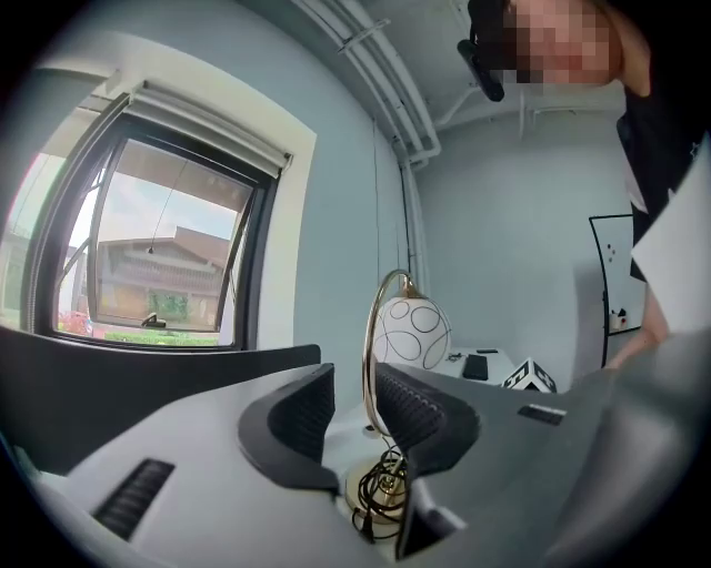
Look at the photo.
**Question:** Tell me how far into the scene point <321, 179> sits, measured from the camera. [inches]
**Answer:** 21.7

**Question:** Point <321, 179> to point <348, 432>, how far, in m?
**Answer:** 0.814

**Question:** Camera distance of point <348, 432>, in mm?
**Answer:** 365

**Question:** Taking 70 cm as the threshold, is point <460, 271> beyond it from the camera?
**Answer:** Yes.

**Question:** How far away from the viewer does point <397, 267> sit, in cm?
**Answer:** 111.3

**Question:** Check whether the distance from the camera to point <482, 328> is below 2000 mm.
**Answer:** Yes.

